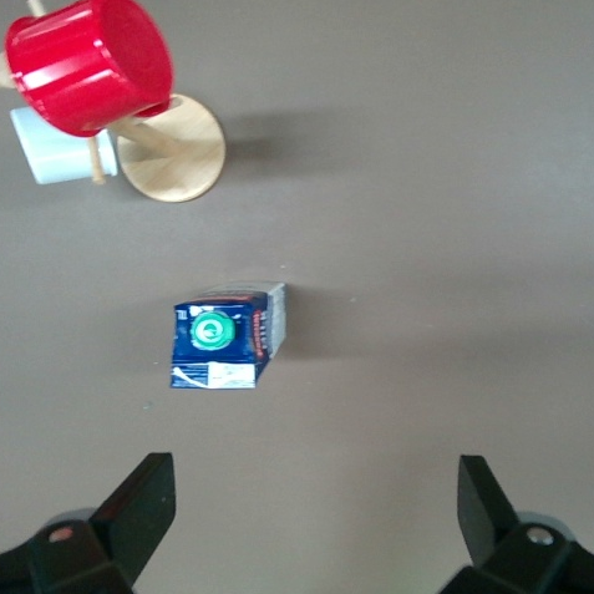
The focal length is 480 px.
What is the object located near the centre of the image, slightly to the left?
It is a small, predominantly dark blue box with a green circular emblem.
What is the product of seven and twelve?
Eighty-four
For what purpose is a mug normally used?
Drinking beverages
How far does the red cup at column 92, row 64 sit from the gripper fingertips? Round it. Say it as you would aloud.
Twenty-seven centimetres
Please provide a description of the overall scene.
The photograph shows a plain grey surface viewed from above, with a wooden stand holding a red mug and a pale blue mug at the upper left. A small dark blue carton lies near the middle, and two black gripper fingers extend into view from the lower corners.
